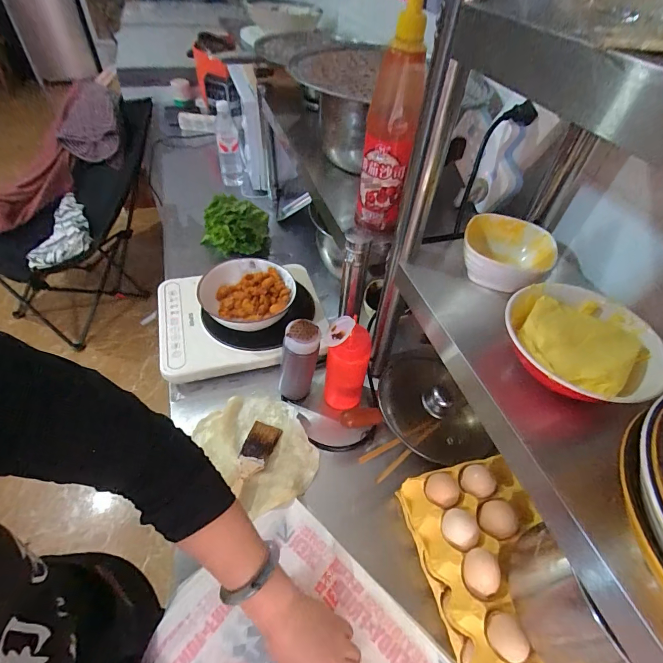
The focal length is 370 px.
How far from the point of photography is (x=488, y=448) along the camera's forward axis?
21.23 inches

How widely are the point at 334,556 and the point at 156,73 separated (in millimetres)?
1751

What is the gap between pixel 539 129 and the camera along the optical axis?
49.3 centimetres

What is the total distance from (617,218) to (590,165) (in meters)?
0.075

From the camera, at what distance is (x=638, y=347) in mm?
347

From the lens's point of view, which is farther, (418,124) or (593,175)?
(593,175)

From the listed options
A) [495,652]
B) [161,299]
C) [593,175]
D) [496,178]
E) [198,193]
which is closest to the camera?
[495,652]

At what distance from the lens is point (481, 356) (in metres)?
0.493

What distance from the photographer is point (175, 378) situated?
0.620m

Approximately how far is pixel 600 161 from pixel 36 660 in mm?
717

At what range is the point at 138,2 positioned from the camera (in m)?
1.960

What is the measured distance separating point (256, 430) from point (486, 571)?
35.5 centimetres

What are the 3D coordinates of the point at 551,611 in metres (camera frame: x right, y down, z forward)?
(0.218, 0.278, 0.364)

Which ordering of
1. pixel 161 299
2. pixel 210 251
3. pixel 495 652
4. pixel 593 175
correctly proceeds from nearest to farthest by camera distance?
pixel 495 652
pixel 593 175
pixel 161 299
pixel 210 251

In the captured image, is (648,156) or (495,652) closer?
(495,652)

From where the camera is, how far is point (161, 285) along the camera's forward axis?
0.755 metres

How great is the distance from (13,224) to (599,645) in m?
1.919

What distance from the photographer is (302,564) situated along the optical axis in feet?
1.532

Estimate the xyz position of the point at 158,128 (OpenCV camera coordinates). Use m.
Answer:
(-0.646, -0.760, 1.377)

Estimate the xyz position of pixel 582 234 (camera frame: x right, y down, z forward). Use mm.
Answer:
(347, -134, 507)

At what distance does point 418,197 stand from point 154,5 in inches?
90.56

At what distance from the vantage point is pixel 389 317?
0.562 meters
